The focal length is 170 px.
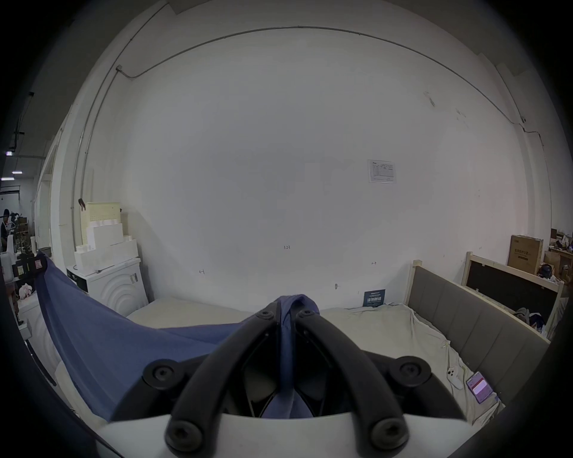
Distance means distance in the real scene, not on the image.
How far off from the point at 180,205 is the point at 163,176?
0.32 meters

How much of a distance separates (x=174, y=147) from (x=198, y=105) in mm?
402

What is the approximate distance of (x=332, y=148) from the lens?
1.03 meters

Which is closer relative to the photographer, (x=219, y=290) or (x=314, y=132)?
(x=314, y=132)

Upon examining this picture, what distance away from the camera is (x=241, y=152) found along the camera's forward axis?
1.06 m

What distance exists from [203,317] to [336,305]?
940mm

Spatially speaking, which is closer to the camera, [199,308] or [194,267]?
[199,308]

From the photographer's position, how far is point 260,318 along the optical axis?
3.26 inches

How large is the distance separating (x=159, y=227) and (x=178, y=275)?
1.407ft

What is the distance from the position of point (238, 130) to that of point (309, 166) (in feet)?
1.88

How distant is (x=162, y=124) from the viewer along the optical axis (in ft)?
3.46

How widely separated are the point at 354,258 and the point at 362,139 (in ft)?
2.73

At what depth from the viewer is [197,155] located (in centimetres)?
107.2

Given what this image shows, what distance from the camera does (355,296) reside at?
110.6 cm

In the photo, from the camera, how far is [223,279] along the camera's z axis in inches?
45.05

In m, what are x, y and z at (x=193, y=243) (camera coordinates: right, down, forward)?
(-0.690, 0.102, 1.136)

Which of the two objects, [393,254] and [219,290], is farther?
[219,290]

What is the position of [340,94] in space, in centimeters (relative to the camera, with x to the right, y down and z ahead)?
(40.4, -102.7, 97.9)

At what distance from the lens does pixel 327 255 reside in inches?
43.10

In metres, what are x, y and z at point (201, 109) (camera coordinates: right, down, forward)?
(-0.685, -0.967, 1.030)

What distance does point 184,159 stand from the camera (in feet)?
3.54
